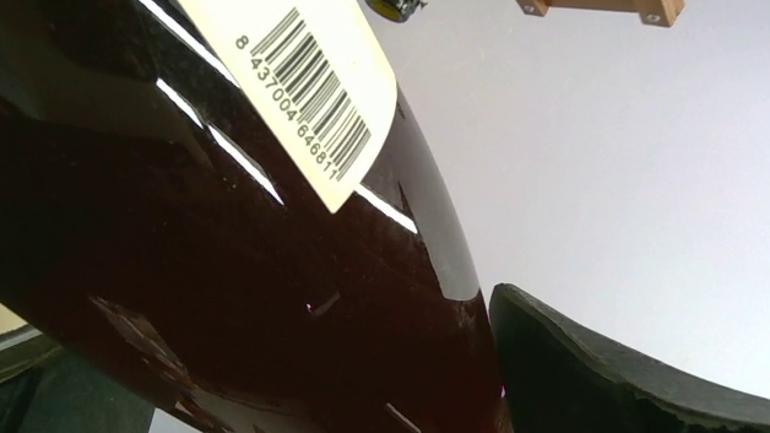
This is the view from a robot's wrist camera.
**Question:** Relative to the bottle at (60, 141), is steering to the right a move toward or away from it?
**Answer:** away from

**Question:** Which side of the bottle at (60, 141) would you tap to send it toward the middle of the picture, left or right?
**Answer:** left

